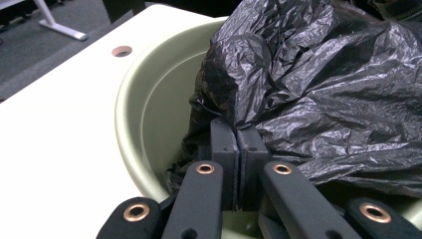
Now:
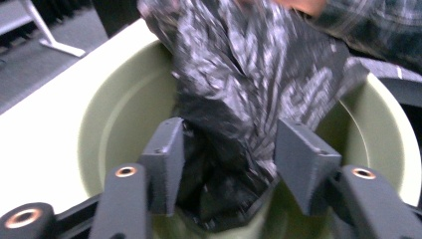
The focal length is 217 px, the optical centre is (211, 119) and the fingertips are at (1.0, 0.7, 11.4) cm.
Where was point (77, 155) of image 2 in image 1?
[126, 131]
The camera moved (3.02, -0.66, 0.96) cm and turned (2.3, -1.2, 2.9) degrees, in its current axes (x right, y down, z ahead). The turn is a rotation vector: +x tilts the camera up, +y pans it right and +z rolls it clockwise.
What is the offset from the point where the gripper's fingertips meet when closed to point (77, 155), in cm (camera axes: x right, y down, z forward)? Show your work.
Match in image 1: (126, 131)
Lens distortion: small
With the camera's turn undone = (126, 131) rotated by (-2.3, 1.2, -2.9) degrees = (132, 144)
Shift in x = 132 - 77 = 55 px
Pixels from centre = 132 - 211 = -79 px
Depth = (focal length · move right - pixels from centre · move ahead) / shift = (217 · 3.02 - (-79) · 0.96) / 55 = (655.34 - (-75.84)) / 55 = 731.18 / 55 = 13.3 cm
Right of the camera = (x - centre x) · depth / focal length = (77 - 211) · 13.3 / 217 = -8.2 cm
Down from the camera = (y - centre y) · depth / focal length = (155 - 119) · 13.3 / 217 = 2.2 cm
From the fingertips = (right, down, depth) - fingertips = (-8.2, 2.2, 13.3) - (1.0, 0.7, 11.4) = (-9.2, 1.5, 1.9) cm
Would closing now pinch that exact spot? no
